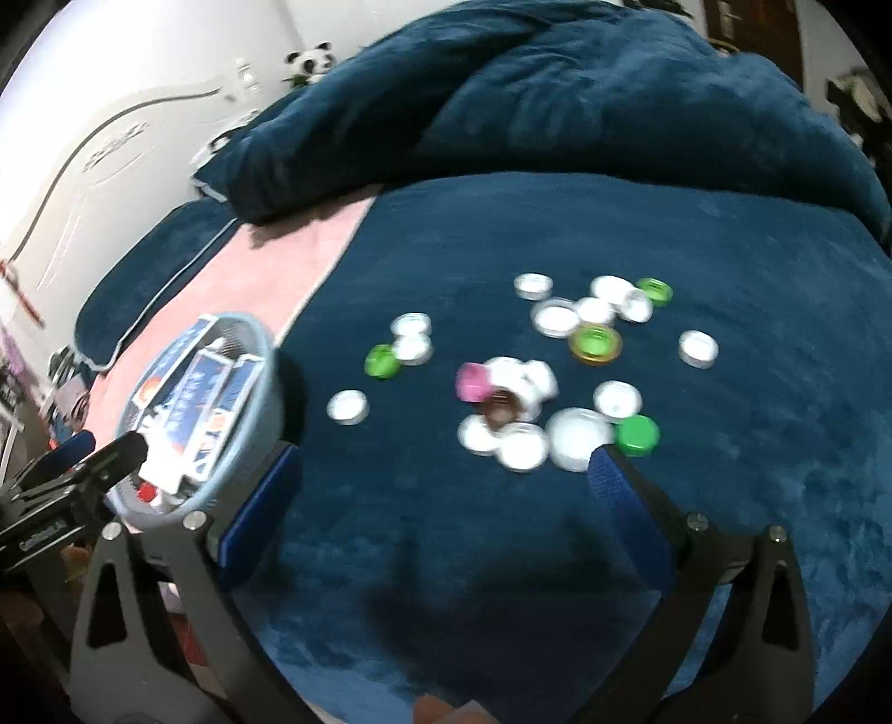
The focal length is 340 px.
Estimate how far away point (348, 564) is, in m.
0.202
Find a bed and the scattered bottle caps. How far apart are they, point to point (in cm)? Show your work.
Bed: pixel (502, 557), depth ~ 18.3 cm
Scattered bottle caps: pixel (524, 451), depth ~ 20.2 cm
Offset in the image plane ~ 6.6 cm
Depth offset = 20.2 - 18.3 = 1.9 cm
Straight-line distance = sqrt(offset in the image plane**2 + depth offset**2) = sqrt(6.6**2 + 1.9**2) = 6.9 cm
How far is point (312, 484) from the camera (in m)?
0.244
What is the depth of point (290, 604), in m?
0.186
